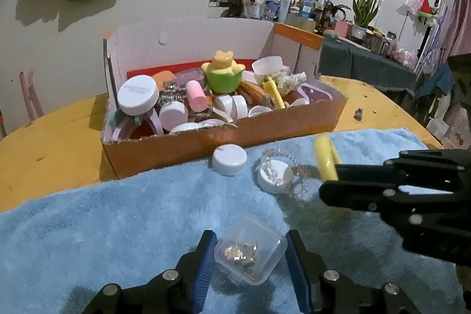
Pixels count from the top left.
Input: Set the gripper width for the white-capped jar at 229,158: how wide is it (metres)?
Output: 0.031 m
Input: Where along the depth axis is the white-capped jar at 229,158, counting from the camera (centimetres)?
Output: 18.4 cm
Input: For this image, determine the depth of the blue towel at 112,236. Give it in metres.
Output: 0.132 m
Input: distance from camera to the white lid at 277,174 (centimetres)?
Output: 17.9 cm
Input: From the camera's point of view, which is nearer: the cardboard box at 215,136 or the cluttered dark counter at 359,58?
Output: the cardboard box
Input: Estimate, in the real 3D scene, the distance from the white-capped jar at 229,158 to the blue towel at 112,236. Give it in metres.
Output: 0.119 m
